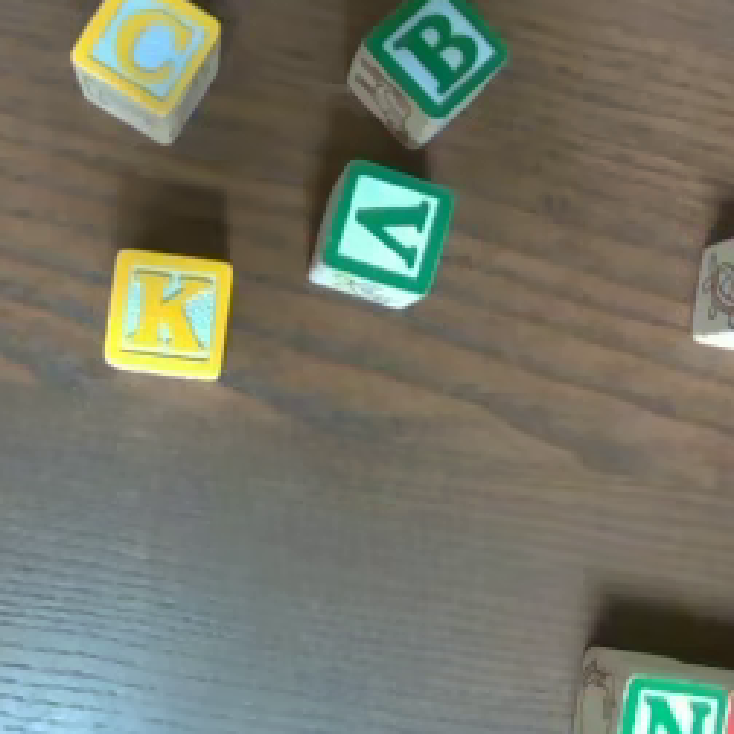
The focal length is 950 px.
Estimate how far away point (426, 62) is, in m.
0.26
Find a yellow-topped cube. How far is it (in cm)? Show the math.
Position in the image: (170, 292)
Edges: (161, 374), (176, 256)
Size in pixels = sqrt((176 - 161)**2 + (374 - 256)**2) = 119 px
Real size ~ 3.1 cm
Distance = focal length * real size / size in pixels = 950 * 3.1 / 119 = 24.7 cm
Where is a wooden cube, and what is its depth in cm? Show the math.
Position in the image: (435, 53)
Edges: (375, 113), (476, 12)
Size in pixels = sqrt((476 - 375)**2 + (113 - 12)**2) = 143 px
Real size ~ 3.8 cm
Distance = focal length * real size / size in pixels = 950 * 3.8 / 143 = 25.2 cm
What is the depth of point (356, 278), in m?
0.25
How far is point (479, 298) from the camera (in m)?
0.28
